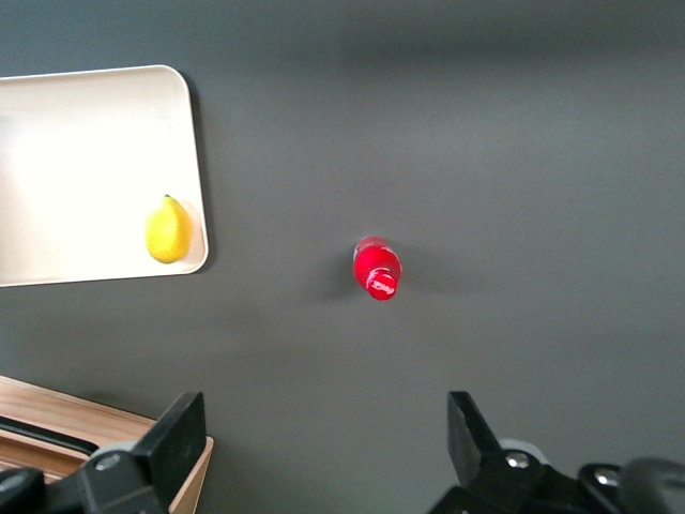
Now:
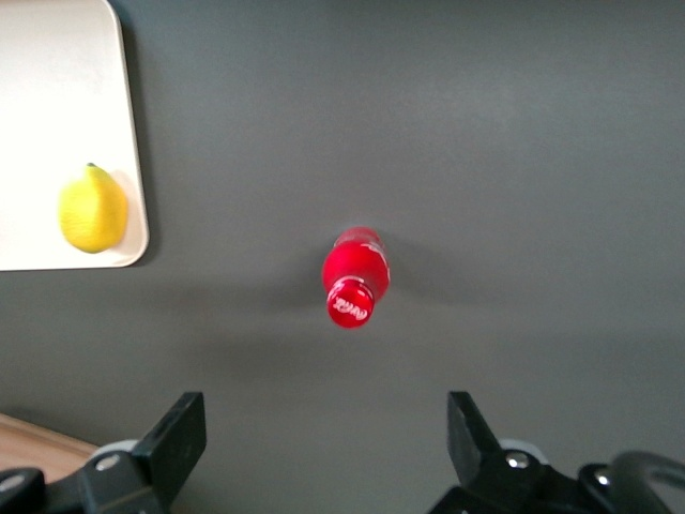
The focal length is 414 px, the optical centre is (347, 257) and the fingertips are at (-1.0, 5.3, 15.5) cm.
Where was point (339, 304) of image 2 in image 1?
[376, 285]
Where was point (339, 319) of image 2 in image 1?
[376, 294]
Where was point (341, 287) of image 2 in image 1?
[375, 274]
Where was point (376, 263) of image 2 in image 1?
[393, 260]
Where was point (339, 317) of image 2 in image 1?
[376, 293]
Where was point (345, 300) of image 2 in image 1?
[379, 282]
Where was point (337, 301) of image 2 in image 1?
[374, 282]
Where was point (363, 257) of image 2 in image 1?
[385, 257]
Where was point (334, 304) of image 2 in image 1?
[372, 285]
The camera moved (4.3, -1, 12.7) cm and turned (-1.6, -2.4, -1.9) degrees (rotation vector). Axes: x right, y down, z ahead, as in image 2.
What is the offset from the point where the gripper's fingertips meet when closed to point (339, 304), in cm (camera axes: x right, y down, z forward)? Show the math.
Same point in image 1: (376, 285)
Lens distortion: small
Without the rotation = (376, 285) rotated by (1.6, 2.4, 1.9) degrees = (393, 275)
Shift in x = 393 - 339 = 54 px
Pixels from centre = 393 - 347 = 46 px
Depth = (focal length * move right - pixels from centre * move ahead) / shift = (414 * 4.3 - 46 * 12.7) / 54 = (1780.2 - 584.2) / 54 = 1196 / 54 = 22.1 cm
Right of the camera = (x - centre x) * depth / focal length = (339 - 347) * 22.1 / 414 = -0.4 cm
Down from the camera = (y - centre y) * depth / focal length = (304 - 257) * 22.1 / 414 = 2.5 cm
Offset = (right, down, depth) - fingertips = (-0.4, 2.5, 22.1) - (-1.0, 5.3, 15.5) = (0.6, -2.8, 6.6) cm
If I closed now, would that point be between the fingertips? no
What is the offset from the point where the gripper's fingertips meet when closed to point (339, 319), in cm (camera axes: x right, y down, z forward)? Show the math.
Same point in image 1: (376, 294)
Lens distortion: small
Without the rotation = (376, 294) rotated by (1.6, 2.4, 1.9) degrees = (392, 284)
Shift in x = 392 - 339 = 53 px
Pixels from centre = 392 - 347 = 45 px
Depth = (focal length * move right - pixels from centre * move ahead) / shift = (414 * 4.3 - 45 * 12.7) / 53 = (1780.2 - 571.5) / 53 = 1208.7 / 53 = 22.8 cm
Right of the camera = (x - centre x) * depth / focal length = (339 - 347) * 22.8 / 414 = -0.4 cm
Down from the camera = (y - centre y) * depth / focal length = (319 - 257) * 22.8 / 414 = 3.4 cm
Offset = (right, down, depth) - fingertips = (-0.4, 3.4, 22.8) - (-1.0, 5.3, 15.5) = (0.6, -1.9, 7.3) cm
If I closed now, would that point be between the fingertips? no
